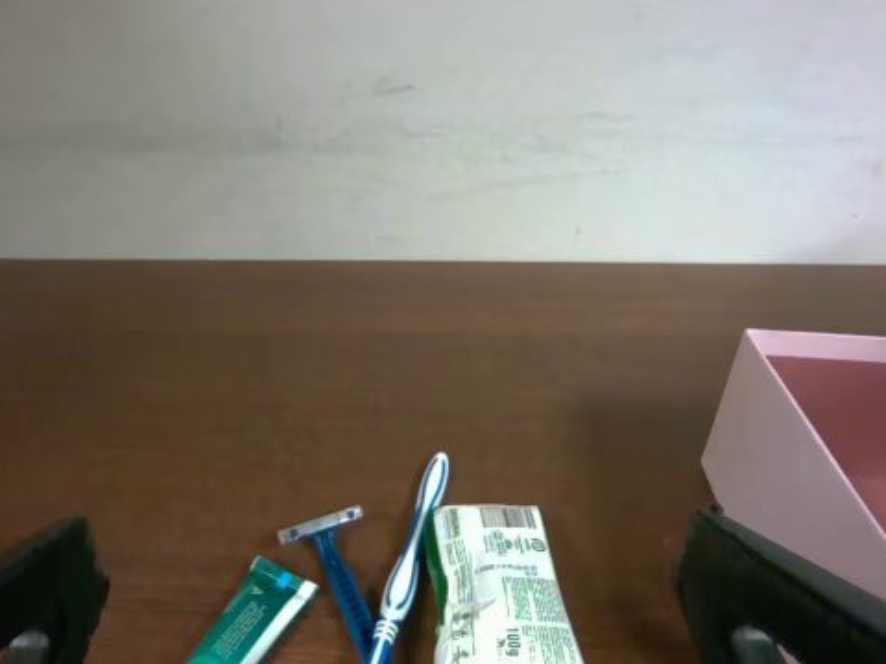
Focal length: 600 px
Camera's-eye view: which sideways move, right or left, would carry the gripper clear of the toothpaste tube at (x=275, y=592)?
right
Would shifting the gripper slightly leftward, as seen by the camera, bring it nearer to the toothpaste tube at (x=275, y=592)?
yes
